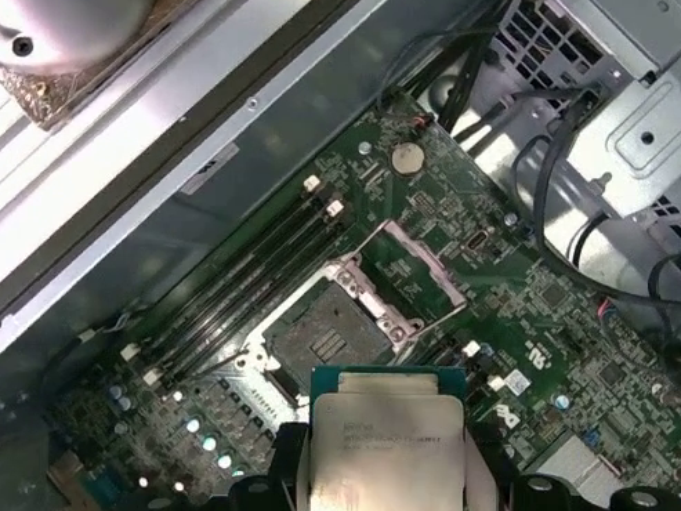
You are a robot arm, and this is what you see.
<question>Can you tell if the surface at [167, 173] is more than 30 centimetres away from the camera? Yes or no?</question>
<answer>no</answer>
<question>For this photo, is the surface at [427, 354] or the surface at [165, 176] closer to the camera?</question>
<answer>the surface at [165, 176]</answer>
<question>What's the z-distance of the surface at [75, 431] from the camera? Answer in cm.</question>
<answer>about 34 centimetres</answer>
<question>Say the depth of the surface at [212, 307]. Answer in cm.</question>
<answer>about 34 centimetres</answer>
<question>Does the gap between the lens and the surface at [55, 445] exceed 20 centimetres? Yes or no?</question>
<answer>yes</answer>
